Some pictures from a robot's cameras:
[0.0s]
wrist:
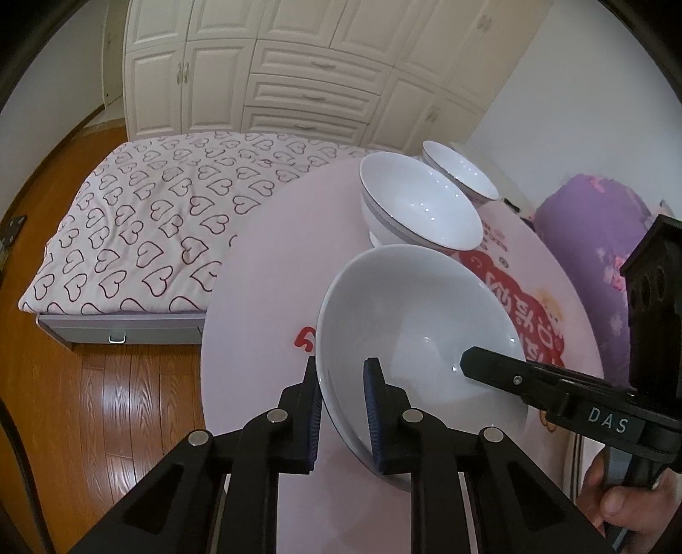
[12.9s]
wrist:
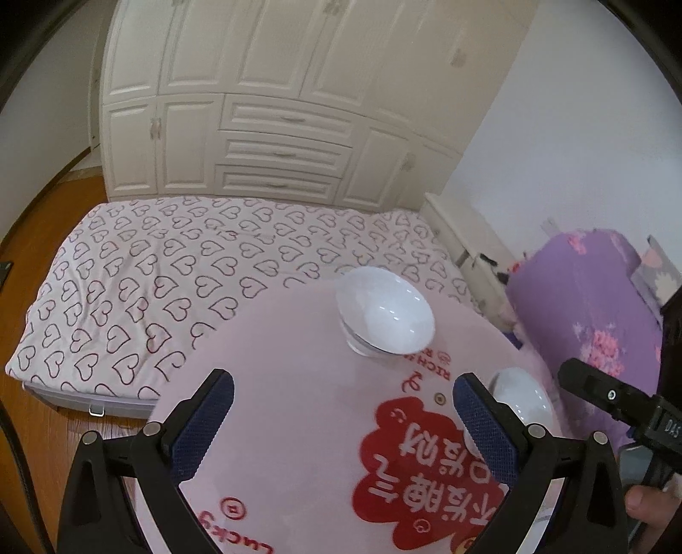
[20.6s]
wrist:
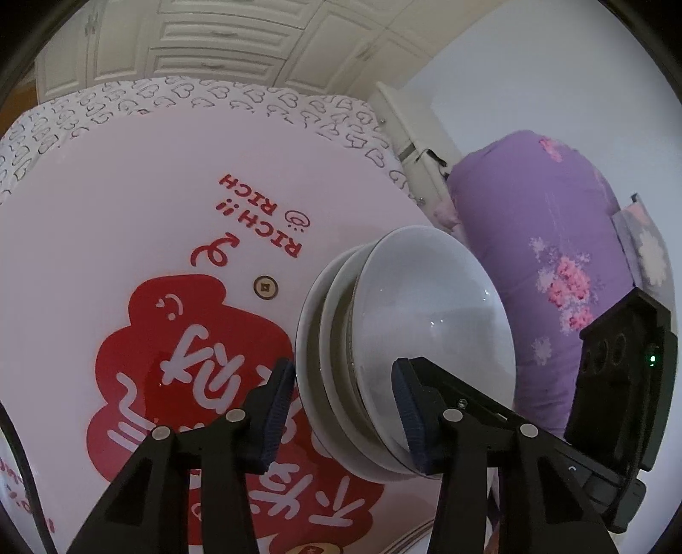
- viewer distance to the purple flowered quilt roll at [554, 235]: 31.8 centimeters
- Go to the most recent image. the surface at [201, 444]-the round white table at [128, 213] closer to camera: The surface at [201, 444]
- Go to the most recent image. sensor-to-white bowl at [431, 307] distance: 16.4 centimeters
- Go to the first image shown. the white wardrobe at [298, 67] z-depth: 104.1 centimeters
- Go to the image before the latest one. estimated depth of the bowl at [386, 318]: 33.5 centimeters
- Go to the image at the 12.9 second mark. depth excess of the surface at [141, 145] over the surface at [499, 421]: 93.2 centimeters
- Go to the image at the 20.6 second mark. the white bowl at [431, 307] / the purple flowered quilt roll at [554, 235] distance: 33.7 centimeters
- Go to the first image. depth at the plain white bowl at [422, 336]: 16.9 centimeters
